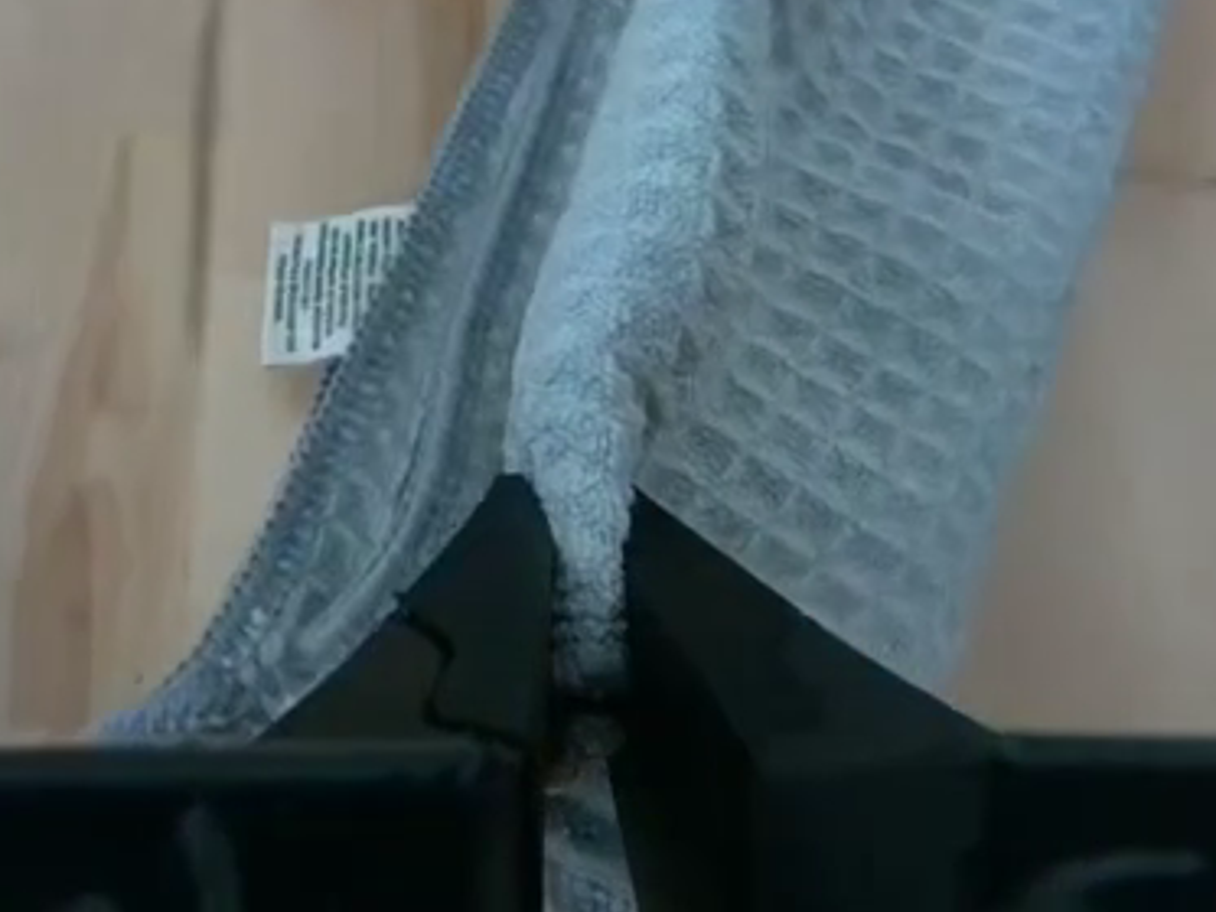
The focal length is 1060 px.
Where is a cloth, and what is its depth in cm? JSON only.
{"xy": [872, 219], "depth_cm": 14.0}
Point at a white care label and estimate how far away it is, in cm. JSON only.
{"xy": [330, 252], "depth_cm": 15.8}
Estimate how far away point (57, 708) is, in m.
0.135
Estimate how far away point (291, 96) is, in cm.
17.1
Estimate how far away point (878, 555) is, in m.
0.129
